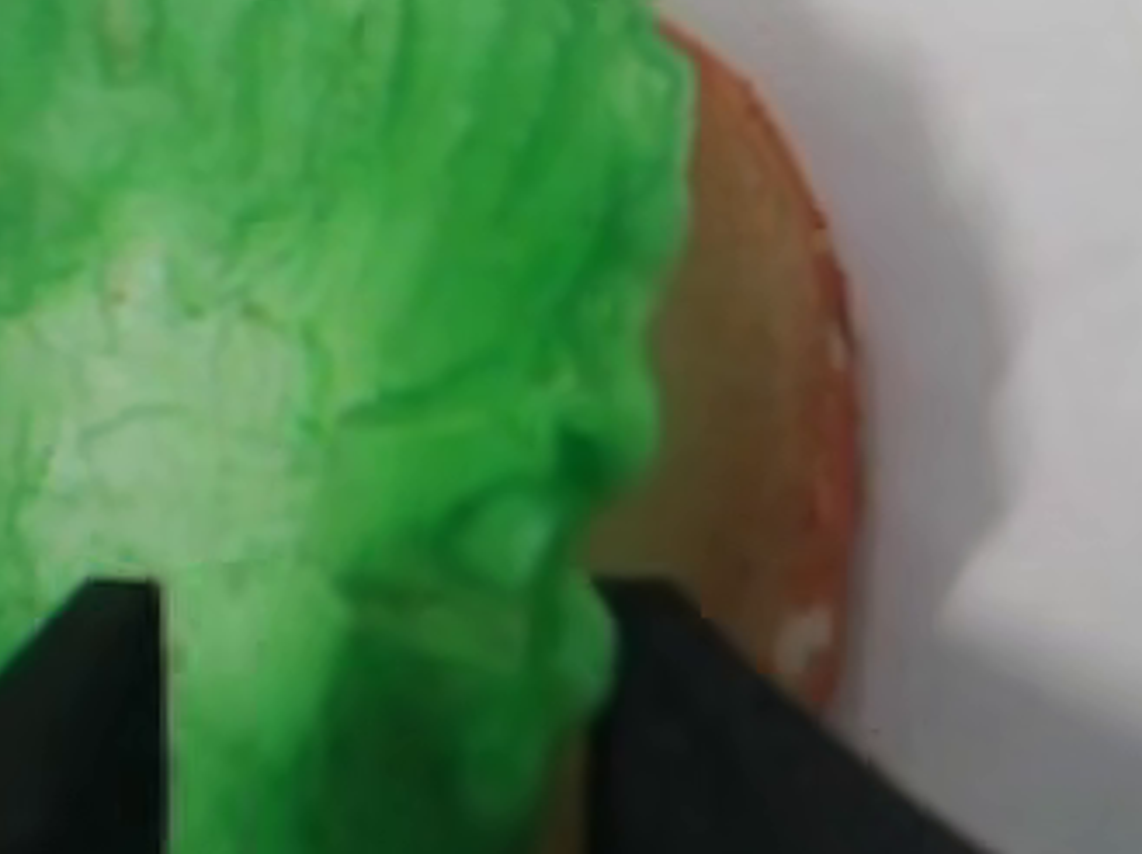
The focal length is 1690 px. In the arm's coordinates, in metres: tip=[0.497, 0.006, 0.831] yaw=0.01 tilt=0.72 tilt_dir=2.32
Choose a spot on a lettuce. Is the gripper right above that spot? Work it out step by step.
Lettuce: at (262, 397)
Spot straight below the gripper: (371, 690)
Offset right in the picture: about -0.003 m
Offset up in the picture: about 0.020 m
Picture right, in the arm's axes = (cos(yaw), sin(yaw)) = (cos(0.01), sin(0.01)) = (1.000, 0.010)
Picture up, in the arm's axes = (-sin(yaw), cos(yaw)) = (-0.010, 1.000)
Move = offset right * picture right + offset up * picture up = -0.003 * (1.000, 0.010) + 0.020 * (-0.010, 1.000) = (-0.003, 0.020) m
Target = tip + move = (0.497, 0.006) + (-0.003, 0.020) = (0.494, 0.026) m
Distance to move = sqrt((-0.003)^2 + 0.020^2) = 0.02022 m
Lined up (within 0.02 m)? 0.02022 >= 0.02, so no
